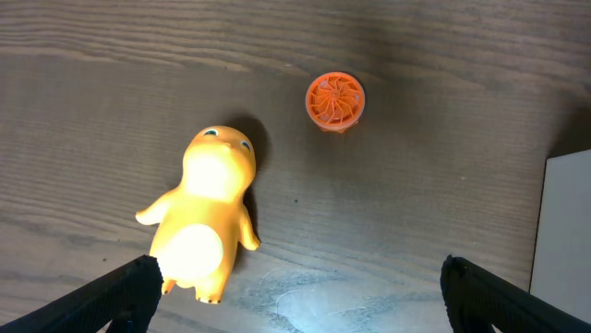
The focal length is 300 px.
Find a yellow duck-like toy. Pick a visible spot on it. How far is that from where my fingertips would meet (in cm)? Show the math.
Where the fingertips would meet: pixel (295, 273), depth ~ 9.5 cm
Yellow duck-like toy: pixel (199, 213), depth ~ 22.8 cm
Ahead = object depth - fingertip depth = 22.8 - 9.5 = 13.3 cm
Right of the fingertips ~ -7.4 cm
Down from the fingertips ~ 0.1 cm
Total distance = sqrt(ahead**2 + right**2 + down**2) = sqrt(13.3**2 + (-7.4)**2 + 0.1**2) = 15.2 cm
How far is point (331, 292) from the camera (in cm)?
26.4
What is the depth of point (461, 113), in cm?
26.8
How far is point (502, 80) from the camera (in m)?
0.27
